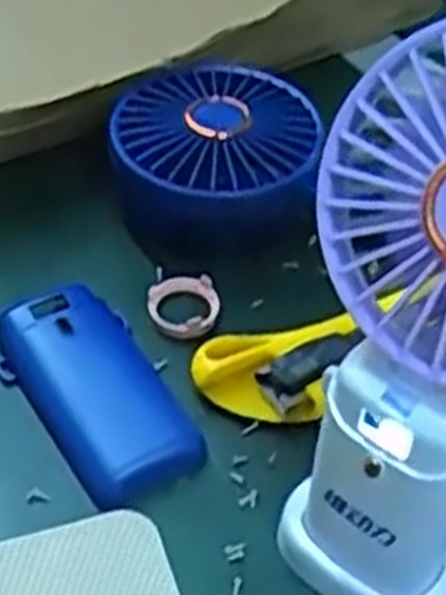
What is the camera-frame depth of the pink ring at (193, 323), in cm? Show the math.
Edges: (146, 307), (220, 307)
Real span across the view ≈ 2.9 cm
Span in pixels = 220 − 146 = 74 px
Focal length ≈ 1050 px
Distance from the camera = focal length × real span ÷ span in pixels = 1050 × 2.9 ÷ 74 = 41.1 cm
